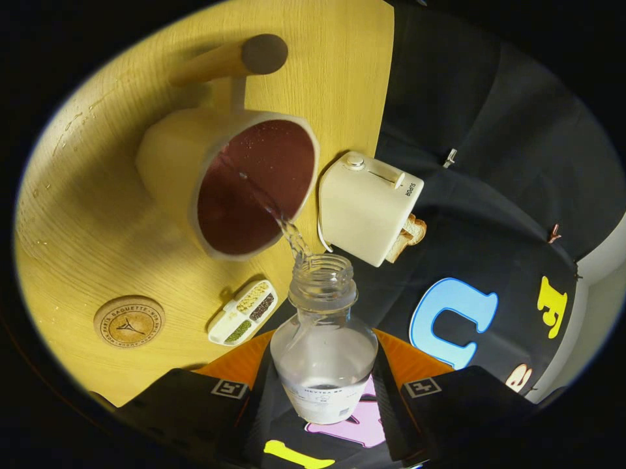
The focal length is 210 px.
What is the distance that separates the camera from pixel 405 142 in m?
0.832

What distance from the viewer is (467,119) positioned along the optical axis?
1.943ft

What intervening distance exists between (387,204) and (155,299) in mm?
333

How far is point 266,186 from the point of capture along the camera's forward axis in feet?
0.409

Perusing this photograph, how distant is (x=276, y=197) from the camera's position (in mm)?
123

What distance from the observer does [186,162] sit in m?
0.058

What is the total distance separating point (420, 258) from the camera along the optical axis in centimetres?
60.1

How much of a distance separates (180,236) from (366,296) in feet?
1.637

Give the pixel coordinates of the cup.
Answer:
[231, 185]

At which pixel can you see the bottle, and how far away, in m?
(323, 348), 0.093 m

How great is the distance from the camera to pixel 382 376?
7.8cm

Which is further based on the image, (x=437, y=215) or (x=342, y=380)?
(x=437, y=215)

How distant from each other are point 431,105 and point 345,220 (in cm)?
80.0

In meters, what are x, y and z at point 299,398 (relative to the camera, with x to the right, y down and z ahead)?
(-0.011, 0.119, 0.097)

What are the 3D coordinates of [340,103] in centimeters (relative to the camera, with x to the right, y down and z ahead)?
(3.7, -23.2, 27.0)

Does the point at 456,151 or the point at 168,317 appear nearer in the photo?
the point at 168,317

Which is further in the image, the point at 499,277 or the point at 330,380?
the point at 499,277

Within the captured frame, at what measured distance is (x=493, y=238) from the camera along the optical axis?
2.059ft

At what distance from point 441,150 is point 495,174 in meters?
0.292
